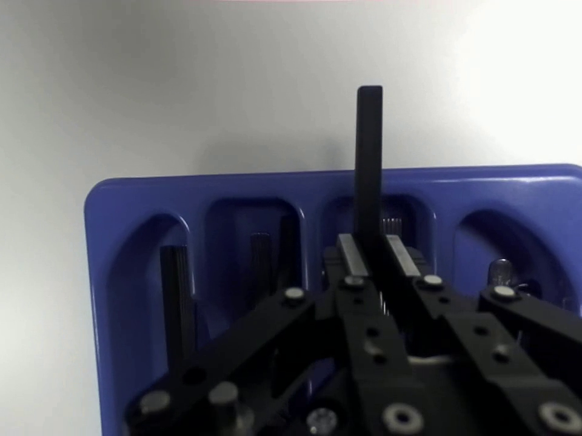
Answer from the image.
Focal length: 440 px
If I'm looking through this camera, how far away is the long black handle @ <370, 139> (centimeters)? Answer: 17.1
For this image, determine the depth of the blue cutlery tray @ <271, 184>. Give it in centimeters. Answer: 23.8
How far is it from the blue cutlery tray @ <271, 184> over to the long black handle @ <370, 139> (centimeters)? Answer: 7.9
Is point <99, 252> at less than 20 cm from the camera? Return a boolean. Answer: False
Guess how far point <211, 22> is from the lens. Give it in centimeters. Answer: 28.8
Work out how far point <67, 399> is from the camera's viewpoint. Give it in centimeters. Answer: 34.2
